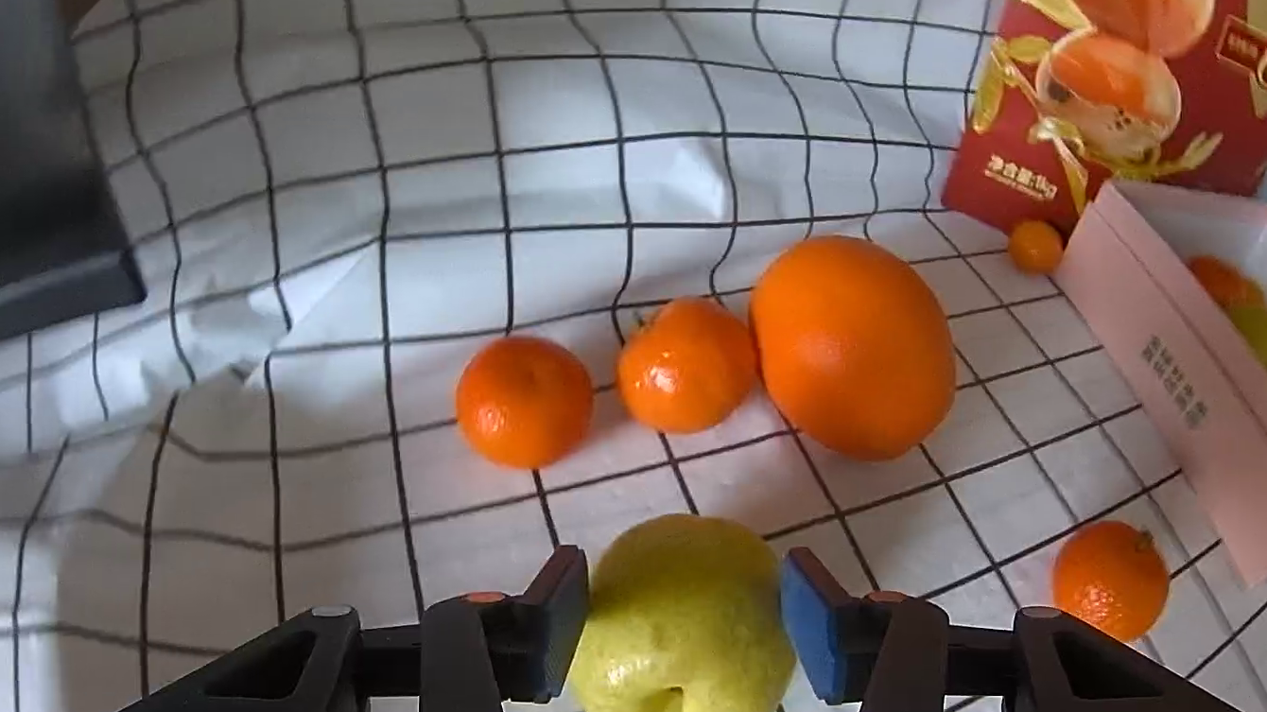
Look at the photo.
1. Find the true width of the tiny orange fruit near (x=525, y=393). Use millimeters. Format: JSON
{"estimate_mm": 46}
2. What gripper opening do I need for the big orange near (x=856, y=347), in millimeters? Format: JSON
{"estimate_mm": 65}
